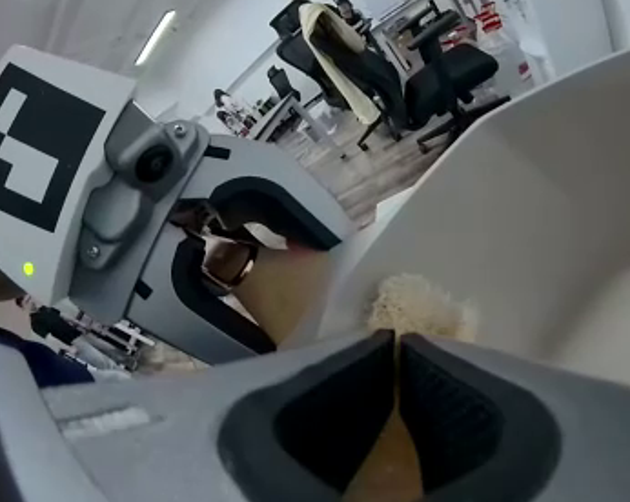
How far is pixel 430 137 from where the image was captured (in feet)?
5.225

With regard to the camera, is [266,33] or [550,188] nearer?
[550,188]

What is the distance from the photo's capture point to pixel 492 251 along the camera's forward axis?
12.9 centimetres

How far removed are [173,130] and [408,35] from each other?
1732mm

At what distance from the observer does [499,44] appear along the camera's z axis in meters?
0.988

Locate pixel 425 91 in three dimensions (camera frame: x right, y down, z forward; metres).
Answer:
(0.533, -0.804, 1.164)

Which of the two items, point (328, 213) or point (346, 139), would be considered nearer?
point (328, 213)

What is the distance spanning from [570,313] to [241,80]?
19.851ft

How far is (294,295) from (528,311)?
130 millimetres

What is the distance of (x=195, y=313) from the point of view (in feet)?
0.435

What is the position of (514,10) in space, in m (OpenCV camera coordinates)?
(0.764, -0.968, 0.651)

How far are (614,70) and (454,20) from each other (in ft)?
3.663

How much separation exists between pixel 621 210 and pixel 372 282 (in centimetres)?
15.0

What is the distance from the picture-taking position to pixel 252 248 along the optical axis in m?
0.171

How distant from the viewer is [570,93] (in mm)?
87

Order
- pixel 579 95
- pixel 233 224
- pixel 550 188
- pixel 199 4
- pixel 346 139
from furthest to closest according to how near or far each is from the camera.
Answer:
1. pixel 199 4
2. pixel 346 139
3. pixel 233 224
4. pixel 550 188
5. pixel 579 95

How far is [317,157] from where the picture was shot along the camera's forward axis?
3.067 meters

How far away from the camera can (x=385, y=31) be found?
188.8 cm

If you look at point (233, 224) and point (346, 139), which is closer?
point (233, 224)

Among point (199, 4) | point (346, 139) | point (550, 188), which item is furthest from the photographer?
point (199, 4)

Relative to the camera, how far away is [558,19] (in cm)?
51.4

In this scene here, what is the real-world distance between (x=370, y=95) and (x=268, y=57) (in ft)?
13.910

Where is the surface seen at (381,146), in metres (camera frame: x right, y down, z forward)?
(0.543, -0.885, 2.176)
